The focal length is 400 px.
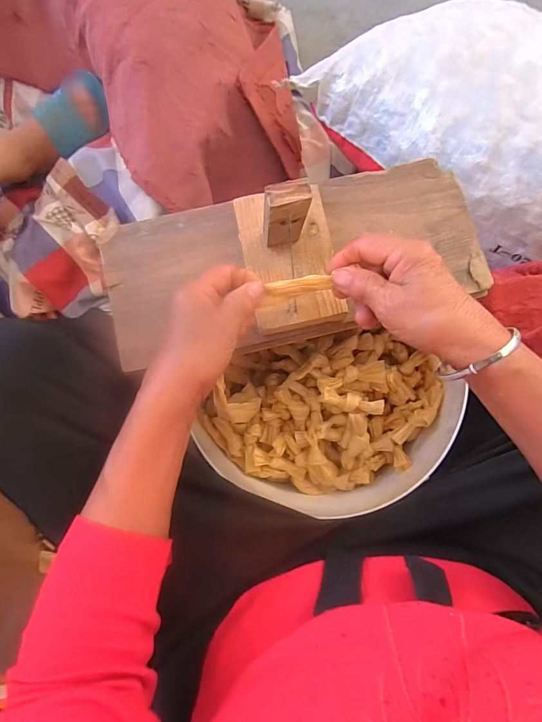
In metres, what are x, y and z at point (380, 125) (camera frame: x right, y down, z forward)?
(0.163, -0.351, 0.593)

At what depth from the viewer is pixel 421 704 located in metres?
0.219

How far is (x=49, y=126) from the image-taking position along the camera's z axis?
0.656m

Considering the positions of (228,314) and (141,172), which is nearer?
(228,314)

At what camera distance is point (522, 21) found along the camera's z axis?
53.8cm

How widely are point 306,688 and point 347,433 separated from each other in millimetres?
285

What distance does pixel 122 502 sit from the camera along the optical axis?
271mm

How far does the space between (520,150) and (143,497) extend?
59.3 cm

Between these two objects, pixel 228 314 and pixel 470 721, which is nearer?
pixel 470 721

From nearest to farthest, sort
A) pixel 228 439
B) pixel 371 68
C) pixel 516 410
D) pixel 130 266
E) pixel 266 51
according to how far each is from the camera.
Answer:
pixel 516 410 < pixel 130 266 < pixel 228 439 < pixel 371 68 < pixel 266 51

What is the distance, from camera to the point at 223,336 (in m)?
0.293

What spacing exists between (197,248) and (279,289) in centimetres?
14.0

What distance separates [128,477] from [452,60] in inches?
25.23

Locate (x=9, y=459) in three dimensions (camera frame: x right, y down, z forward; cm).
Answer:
(-19.5, 7.4, 29.7)

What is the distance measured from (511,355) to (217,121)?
0.561 metres

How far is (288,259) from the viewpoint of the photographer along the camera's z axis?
0.396 m

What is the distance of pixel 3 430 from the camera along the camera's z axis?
28.8cm

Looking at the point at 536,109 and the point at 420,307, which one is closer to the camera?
the point at 420,307

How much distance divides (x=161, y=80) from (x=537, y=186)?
536mm

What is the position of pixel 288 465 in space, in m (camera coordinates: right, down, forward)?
(0.021, 0.130, 0.494)

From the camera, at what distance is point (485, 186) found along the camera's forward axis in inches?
21.22

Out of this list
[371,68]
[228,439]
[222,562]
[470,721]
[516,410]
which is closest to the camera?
[470,721]

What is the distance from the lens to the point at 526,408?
0.894 ft
